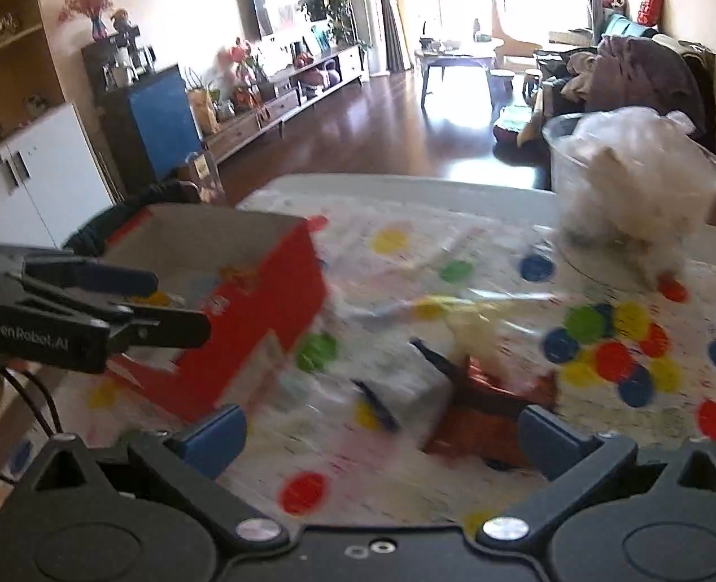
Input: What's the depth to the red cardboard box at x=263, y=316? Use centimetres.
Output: 38.8 centimetres
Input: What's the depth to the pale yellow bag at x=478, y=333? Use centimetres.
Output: 36.4 centimetres
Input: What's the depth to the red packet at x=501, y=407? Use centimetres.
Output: 29.2 centimetres
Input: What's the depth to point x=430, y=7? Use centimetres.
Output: 392.6 centimetres
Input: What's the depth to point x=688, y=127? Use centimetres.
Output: 37.4 centimetres
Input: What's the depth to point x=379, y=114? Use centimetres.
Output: 341.7 centimetres
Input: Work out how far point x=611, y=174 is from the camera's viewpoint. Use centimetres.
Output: 34.5 centimetres
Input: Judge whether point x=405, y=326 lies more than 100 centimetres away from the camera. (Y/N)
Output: N
